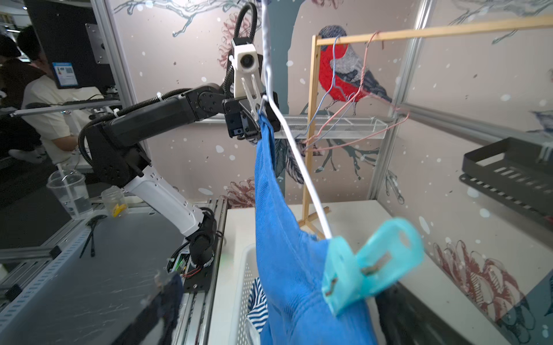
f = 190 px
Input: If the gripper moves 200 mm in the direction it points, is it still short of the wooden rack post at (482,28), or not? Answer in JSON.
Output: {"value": true}
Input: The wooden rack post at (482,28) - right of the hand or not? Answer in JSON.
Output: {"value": true}
